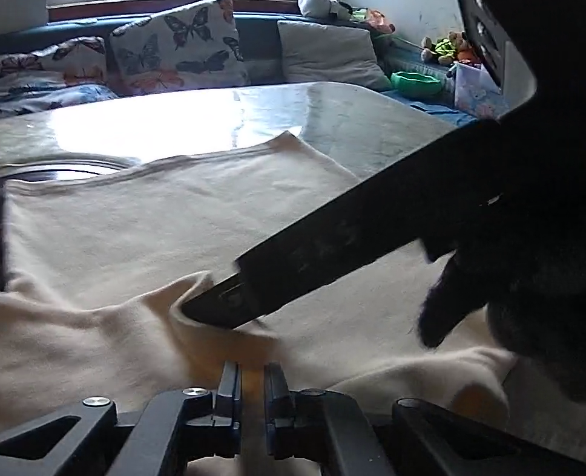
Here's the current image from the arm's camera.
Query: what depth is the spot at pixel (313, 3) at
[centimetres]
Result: ~239.4 centimetres
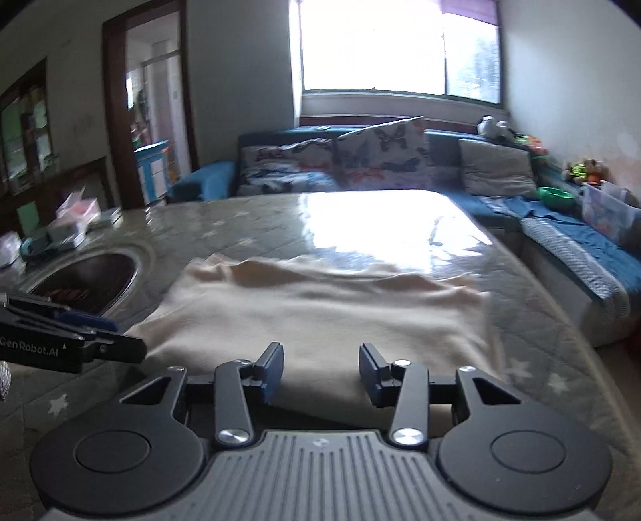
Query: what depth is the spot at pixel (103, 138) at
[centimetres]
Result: ~188.3 centimetres
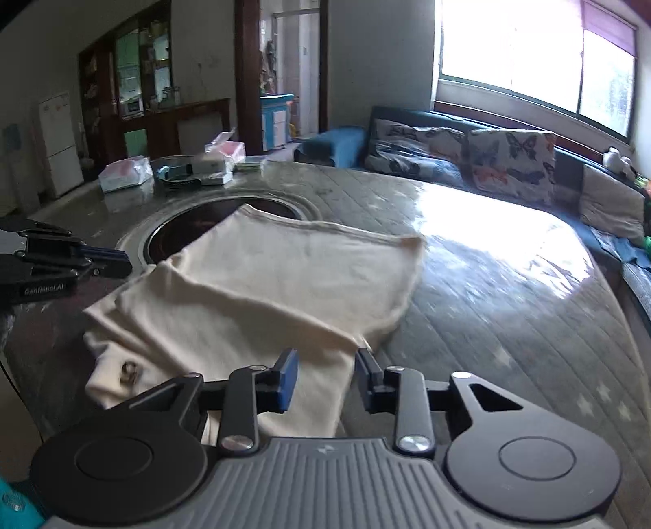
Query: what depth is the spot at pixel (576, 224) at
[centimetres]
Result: ~130.9 centimetres
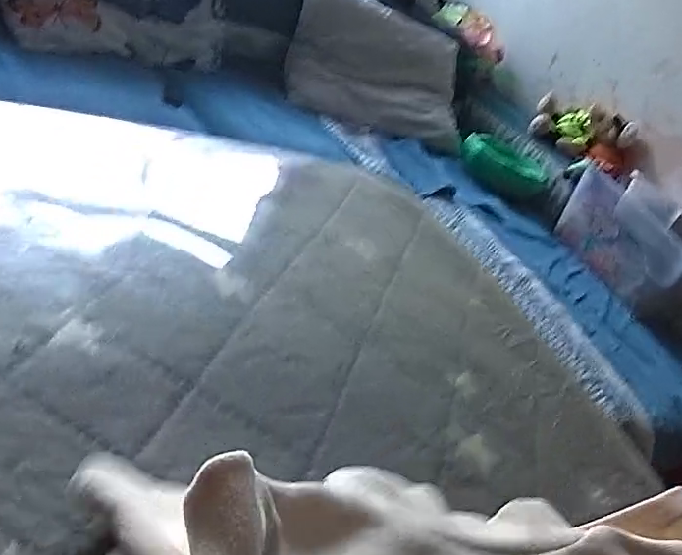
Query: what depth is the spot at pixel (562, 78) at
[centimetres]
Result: ~245.7 centimetres
